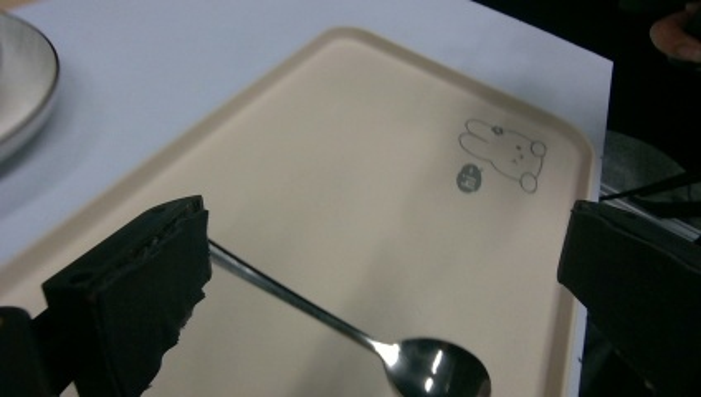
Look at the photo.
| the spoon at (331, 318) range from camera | 19 cm |
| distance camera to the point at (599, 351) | 20 cm |
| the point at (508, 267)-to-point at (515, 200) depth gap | 4 cm |
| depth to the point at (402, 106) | 31 cm |
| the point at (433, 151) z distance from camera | 28 cm |
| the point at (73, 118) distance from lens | 24 cm |
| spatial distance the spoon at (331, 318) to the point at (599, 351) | 15 cm |
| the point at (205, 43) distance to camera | 32 cm |
